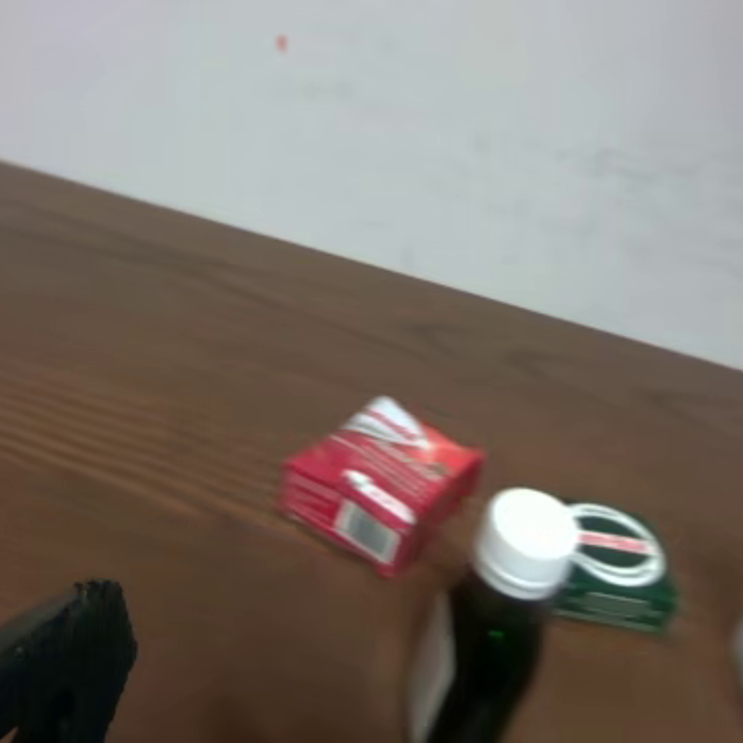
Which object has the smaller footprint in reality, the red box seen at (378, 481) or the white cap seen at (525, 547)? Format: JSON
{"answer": "white cap"}
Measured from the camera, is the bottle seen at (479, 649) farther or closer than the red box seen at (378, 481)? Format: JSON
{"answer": "closer"}
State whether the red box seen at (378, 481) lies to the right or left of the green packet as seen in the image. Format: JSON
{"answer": "left"}
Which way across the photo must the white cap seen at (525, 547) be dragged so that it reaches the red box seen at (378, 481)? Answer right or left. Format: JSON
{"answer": "left"}
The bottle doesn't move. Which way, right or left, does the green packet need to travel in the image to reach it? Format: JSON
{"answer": "left"}
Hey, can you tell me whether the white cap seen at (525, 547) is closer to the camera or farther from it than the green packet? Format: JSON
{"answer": "closer"}
